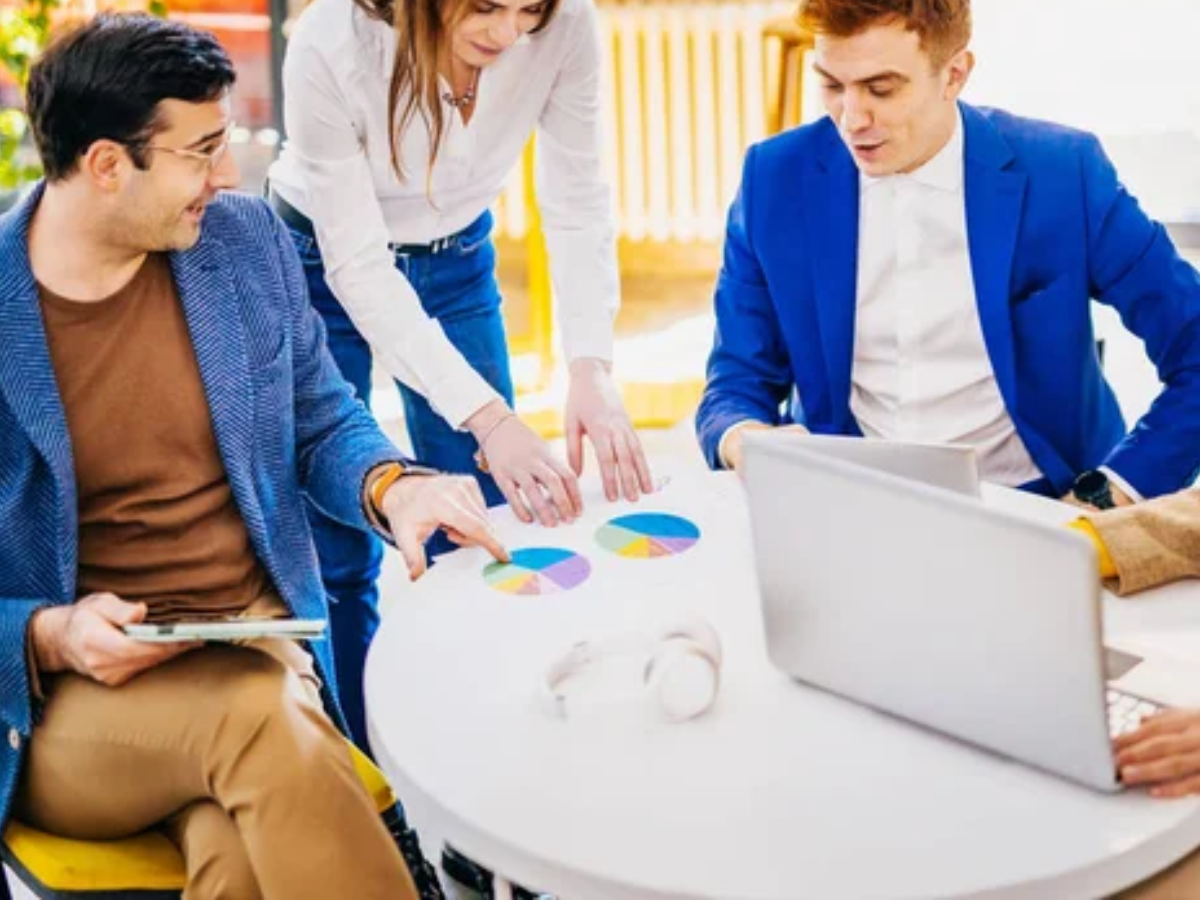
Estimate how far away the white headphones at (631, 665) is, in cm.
175.2
